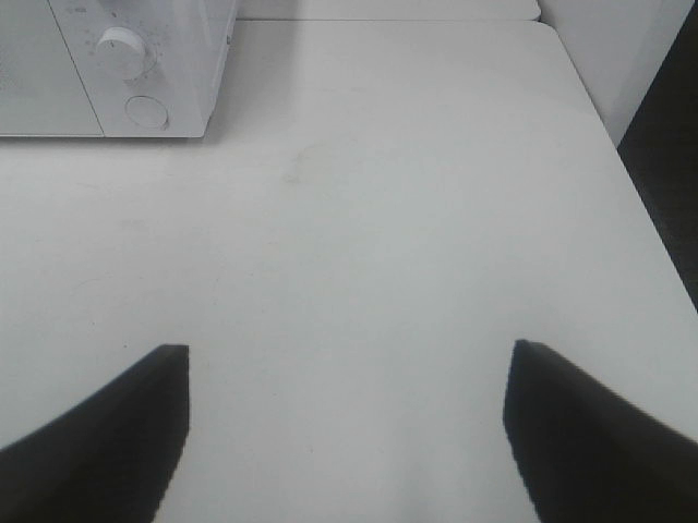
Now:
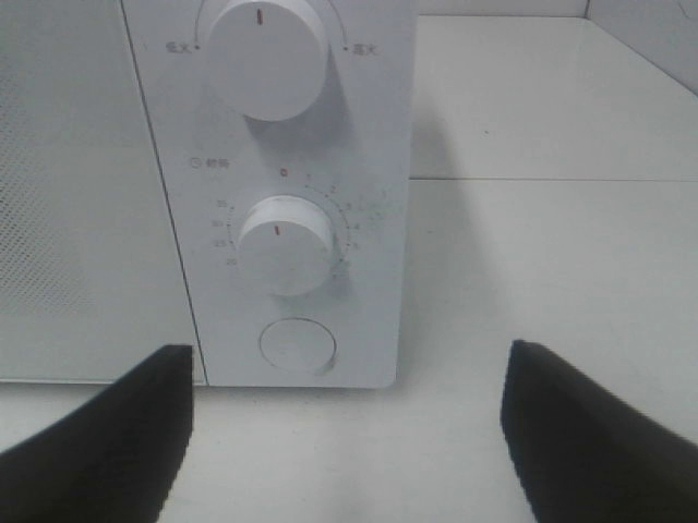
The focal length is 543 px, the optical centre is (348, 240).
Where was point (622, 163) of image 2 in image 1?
[418, 7]
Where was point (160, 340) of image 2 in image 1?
[73, 109]
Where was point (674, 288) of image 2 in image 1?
[400, 90]
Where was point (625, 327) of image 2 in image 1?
[357, 112]
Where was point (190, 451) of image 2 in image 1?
[98, 168]
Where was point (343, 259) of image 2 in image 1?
[156, 62]
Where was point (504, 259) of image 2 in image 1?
[304, 74]
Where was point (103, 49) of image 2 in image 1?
out of view
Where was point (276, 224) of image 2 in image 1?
[111, 41]
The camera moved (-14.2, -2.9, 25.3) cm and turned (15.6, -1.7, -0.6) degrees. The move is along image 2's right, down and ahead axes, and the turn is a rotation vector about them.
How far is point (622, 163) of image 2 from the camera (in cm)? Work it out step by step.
Same point in image 1: (418, 7)
Lens distortion: small
Without the rotation = (418, 7) rotated by (-15.6, 1.7, 0.6) degrees = (430, 167)
Disparity in x = 430 − 622 = -192 px
Pixels from centre = 430 − 348 = 82 px
Depth = (focal length × move right − pixels from centre × move ahead) / disparity = (543 × (-14.2) − 82 × 25.3) / (-192) = (-7710.6 − 2074.6) / (-192) = -9785.2 / (-192) = 51.0 cm
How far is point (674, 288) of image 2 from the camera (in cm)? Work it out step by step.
Same point in image 1: (400, 90)
Lens distortion: small
Without the rotation = (400, 90) rotated by (-15.6, 1.7, 0.6) degrees = (415, 242)
Disparity in x = 415 − 674 = -259 px
Pixels from centre = 415 − 348 = 67 px
Depth = (focal length × move right − pixels from centre × move ahead) / disparity = (543 × (-14.2) − 67 × 25.3) / (-259) = (-7710.6 − 1695.1) / (-259) = -9405.7 / (-259) = 36.3 cm
